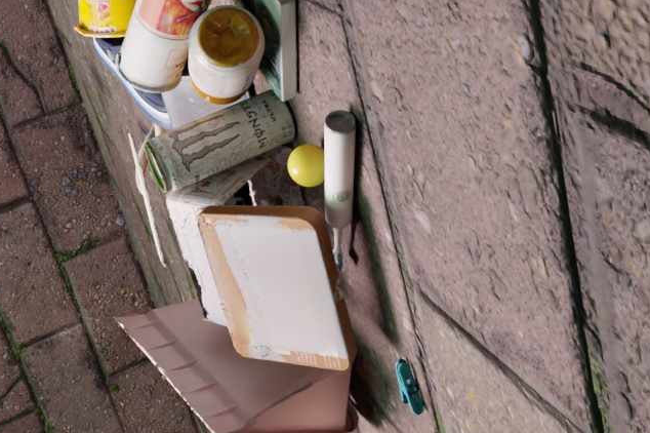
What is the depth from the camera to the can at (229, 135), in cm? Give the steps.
Opposite edges: (149, 170), (292, 112)
True span across the line of sight ≈ 15.5 cm
Span in the image = √((292 - 149)² + (170 - 112)²) = 154 px
Focal length ≈ 940 px
Distance = focal length × true span / span in the image = 940 × 15.5 / 154 = 94.6 cm
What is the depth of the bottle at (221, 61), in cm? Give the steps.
Opposite edges: (224, 5), (224, 105)
True span across the line of sight ≈ 9.6 cm
Span in the image = 105 - 5 = 100 px
Distance = focal length × true span / span in the image = 940 × 9.6 / 100 = 90.2 cm
